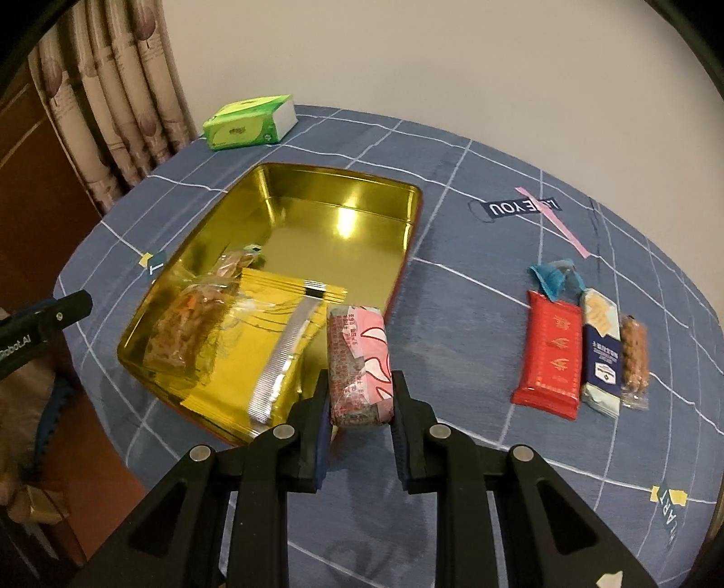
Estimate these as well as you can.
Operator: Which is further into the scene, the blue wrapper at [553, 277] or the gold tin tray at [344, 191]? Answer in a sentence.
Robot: Of the blue wrapper at [553, 277] and the gold tin tray at [344, 191], the camera is farther from the gold tin tray.
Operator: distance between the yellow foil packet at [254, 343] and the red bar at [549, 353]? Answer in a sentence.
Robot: The direct distance between the yellow foil packet at [254, 343] and the red bar at [549, 353] works out to 21.2 centimetres.
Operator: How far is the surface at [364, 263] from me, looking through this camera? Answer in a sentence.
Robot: The surface at [364, 263] has a depth from the camera of 24.3 centimetres.
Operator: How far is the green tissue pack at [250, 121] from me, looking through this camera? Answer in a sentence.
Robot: The range from the camera to the green tissue pack at [250, 121] is 33.1 centimetres.
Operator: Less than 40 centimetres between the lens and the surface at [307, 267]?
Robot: yes
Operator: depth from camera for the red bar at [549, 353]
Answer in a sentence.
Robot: The red bar at [549, 353] sits 18.3 centimetres from the camera.
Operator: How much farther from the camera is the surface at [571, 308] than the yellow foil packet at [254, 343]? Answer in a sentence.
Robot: Compared with the yellow foil packet at [254, 343], the surface at [571, 308] is farther from the lens by 6.0 centimetres.
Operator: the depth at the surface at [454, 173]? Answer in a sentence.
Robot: The camera depth at the surface at [454, 173] is 31.9 centimetres.
